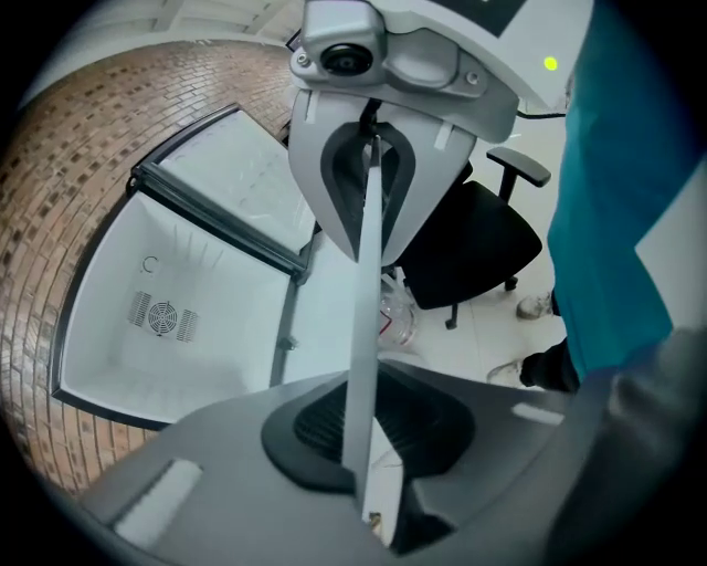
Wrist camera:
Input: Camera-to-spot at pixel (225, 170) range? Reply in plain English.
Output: The z-distance from the camera to the spot at pixel (225, 170) is 28.0cm.
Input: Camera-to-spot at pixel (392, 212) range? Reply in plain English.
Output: The z-distance from the camera to the spot at pixel (392, 212) is 9.1cm.
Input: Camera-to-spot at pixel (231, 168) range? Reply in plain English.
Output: The z-distance from the camera to the spot at pixel (231, 168) is 29.2cm.
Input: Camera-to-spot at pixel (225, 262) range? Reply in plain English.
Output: The z-distance from the camera to the spot at pixel (225, 262) is 37.7cm.
